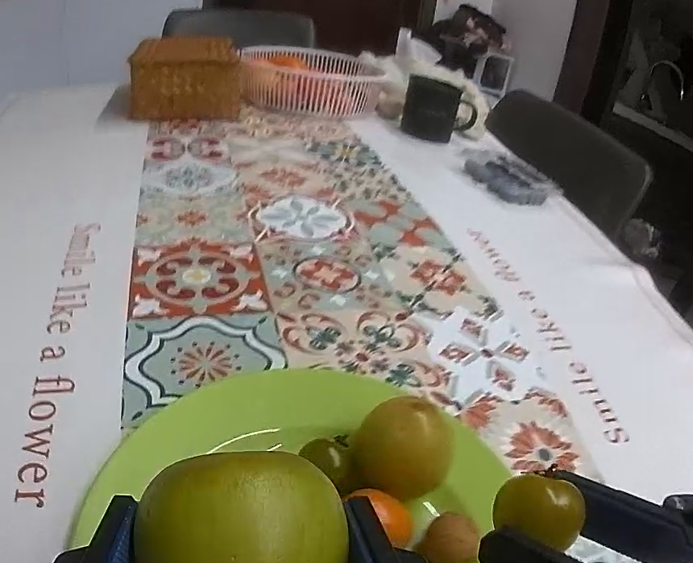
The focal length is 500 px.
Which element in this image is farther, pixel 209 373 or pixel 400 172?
pixel 400 172

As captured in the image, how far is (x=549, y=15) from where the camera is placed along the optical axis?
1641 millimetres

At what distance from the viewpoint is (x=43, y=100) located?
0.734 m

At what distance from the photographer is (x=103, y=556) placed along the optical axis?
0.074 meters

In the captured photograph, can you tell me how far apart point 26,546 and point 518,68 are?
7.138ft

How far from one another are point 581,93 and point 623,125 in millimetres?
317

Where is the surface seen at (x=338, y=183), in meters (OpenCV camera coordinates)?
(-0.007, -0.109, 0.544)

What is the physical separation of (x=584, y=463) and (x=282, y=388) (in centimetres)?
20.4

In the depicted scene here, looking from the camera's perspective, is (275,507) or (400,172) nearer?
(275,507)

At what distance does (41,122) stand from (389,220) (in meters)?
0.541

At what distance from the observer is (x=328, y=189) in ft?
1.720

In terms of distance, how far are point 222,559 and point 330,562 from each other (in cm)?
2.4

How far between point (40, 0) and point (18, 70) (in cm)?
26.9

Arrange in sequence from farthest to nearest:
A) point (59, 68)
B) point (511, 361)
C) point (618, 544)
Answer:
point (59, 68) → point (511, 361) → point (618, 544)

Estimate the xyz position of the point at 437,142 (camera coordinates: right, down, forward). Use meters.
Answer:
(0.149, -0.222, 0.762)

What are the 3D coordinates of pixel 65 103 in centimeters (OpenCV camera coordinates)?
(-45.0, -32.9, 71.2)

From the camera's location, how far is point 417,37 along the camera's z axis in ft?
6.611

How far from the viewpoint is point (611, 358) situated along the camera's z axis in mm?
391

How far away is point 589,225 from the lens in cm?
64.3

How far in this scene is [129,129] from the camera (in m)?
0.611

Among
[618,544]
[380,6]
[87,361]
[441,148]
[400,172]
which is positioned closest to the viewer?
[618,544]

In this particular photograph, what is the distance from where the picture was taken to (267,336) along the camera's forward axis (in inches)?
12.43

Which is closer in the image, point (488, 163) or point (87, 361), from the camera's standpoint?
point (87, 361)
